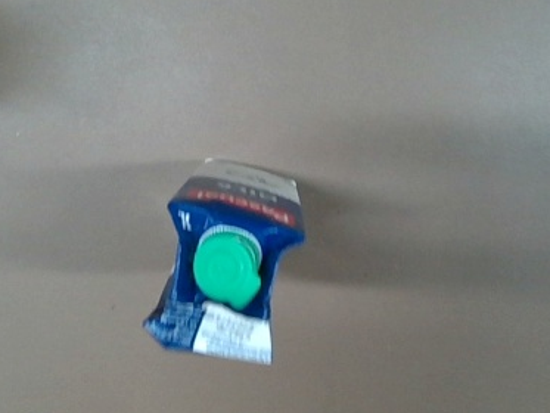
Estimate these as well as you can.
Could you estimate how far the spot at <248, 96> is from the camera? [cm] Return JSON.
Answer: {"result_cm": 45.1}
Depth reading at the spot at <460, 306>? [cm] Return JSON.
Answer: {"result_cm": 48.7}
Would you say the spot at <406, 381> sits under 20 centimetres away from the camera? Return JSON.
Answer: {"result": false}
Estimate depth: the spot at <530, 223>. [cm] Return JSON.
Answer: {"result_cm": 47.4}
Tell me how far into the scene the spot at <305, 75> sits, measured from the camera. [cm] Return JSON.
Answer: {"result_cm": 44.9}
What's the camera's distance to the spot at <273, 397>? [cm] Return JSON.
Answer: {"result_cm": 50.1}
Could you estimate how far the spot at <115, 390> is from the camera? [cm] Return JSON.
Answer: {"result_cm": 49.8}
